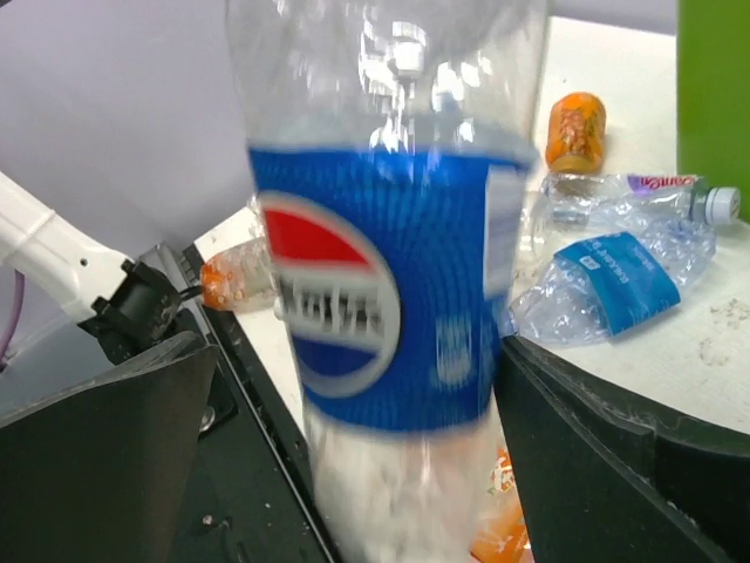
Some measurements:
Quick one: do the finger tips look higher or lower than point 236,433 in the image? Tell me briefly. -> In the image, the finger tips appear higher than point 236,433.
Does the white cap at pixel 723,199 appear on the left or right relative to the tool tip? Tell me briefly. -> My answer: right.
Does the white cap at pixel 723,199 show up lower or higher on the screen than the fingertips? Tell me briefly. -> The white cap at pixel 723,199 is higher in the picture.
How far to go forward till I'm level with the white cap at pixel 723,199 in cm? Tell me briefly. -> Estimated 24.9 cm.
